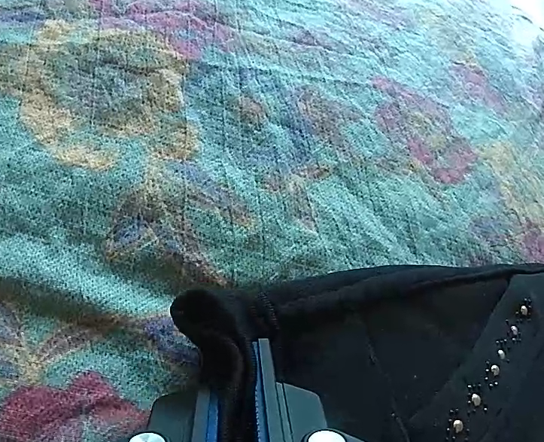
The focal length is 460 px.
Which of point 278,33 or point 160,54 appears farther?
point 278,33

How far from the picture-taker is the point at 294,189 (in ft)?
0.60

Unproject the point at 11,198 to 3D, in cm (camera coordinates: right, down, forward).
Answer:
(-7.9, -0.8, 12.4)

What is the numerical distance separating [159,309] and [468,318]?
4.60 inches

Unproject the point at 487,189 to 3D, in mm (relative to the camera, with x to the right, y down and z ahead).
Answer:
(133, -20, 262)

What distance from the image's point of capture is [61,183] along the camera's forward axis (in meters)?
0.14

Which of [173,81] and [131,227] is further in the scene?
[173,81]

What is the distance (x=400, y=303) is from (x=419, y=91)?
17.9 cm

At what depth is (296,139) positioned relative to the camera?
0.20 meters

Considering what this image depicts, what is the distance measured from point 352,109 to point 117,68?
120 mm

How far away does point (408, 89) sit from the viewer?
0.28 m

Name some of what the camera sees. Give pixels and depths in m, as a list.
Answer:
- floral bedspread [84, 96]: 0.157 m

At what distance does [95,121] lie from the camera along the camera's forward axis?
0.506 ft

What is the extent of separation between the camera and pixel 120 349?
0.12 meters

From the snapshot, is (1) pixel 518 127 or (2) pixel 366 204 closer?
(2) pixel 366 204

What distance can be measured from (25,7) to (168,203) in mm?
116

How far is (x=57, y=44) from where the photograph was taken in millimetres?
165

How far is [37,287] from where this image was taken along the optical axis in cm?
11.5
